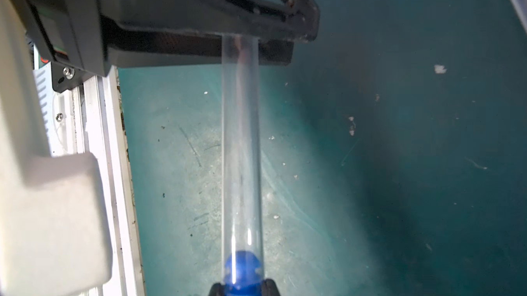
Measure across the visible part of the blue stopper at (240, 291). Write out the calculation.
Physical size ≈ 1.2 cm
Opposite edges: (224, 291), (260, 291)
Size in the image = 260 - 224 = 36 px
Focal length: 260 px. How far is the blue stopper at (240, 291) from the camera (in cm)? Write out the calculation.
Depth = focal length × physical size / size in the image = 260 × 1.2 / 36 = 8.7 cm
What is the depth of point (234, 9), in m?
0.084
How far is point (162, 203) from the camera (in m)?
0.237
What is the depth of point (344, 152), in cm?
18.1
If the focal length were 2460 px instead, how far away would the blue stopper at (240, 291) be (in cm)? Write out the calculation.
Depth = focal length × physical size / size in the image = 2460 × 1.2 / 36 = 82.0 cm
